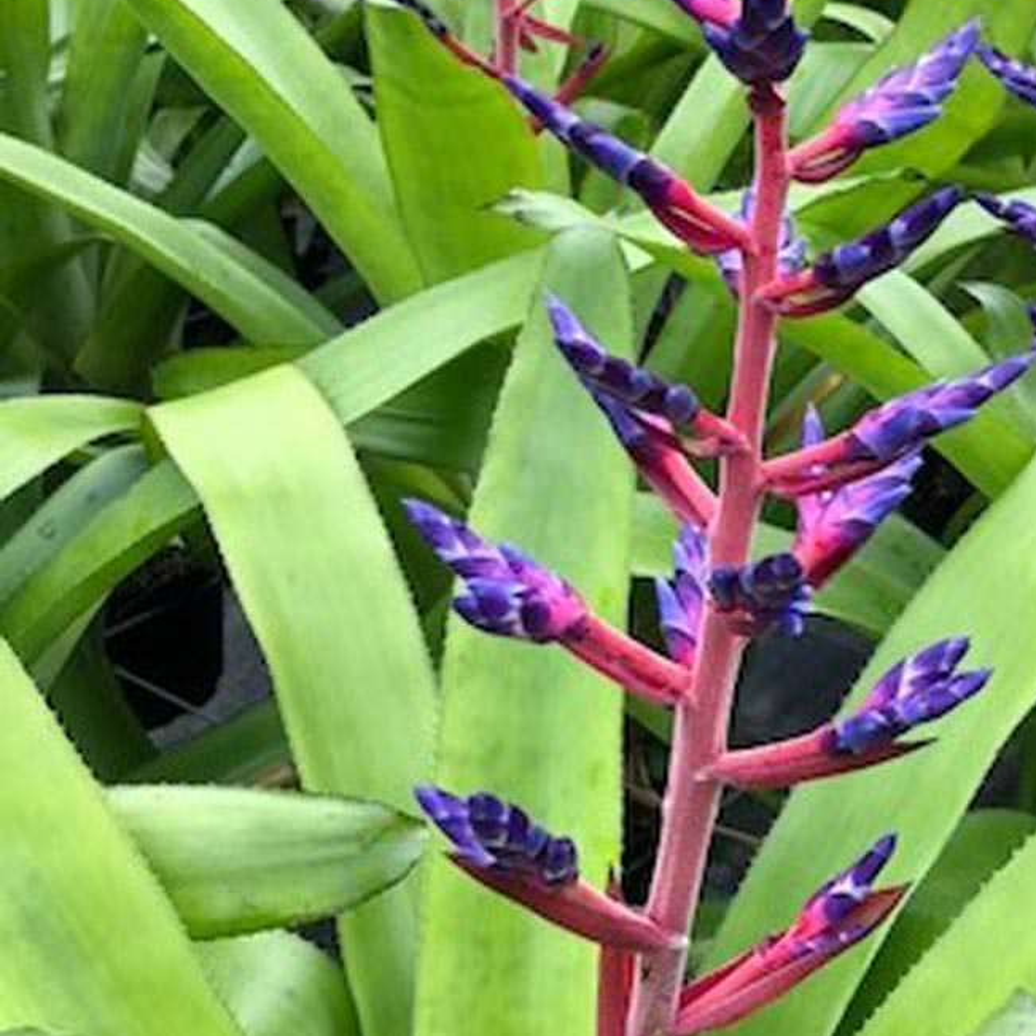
How far does the camera sit from the point at (x=594, y=788)?
114 centimetres
How far does the camera sit from the point at (x=567, y=1030)?
111 centimetres
How far does the camera sit from the aechmea blue tango plant @ (x=718, y=518)?
89 centimetres
How far does the camera sit from the flower spike @ (x=538, y=607)?
84 centimetres
How far does the camera sit from the long strap-shaped leaf @ (x=487, y=942)?
112 centimetres
How far does the camera sit from the point at (x=8, y=788)?
108 centimetres
How far from the flower spike @ (x=538, y=607) is the long strap-shaped leaf @ (x=487, y=942)?
30 centimetres
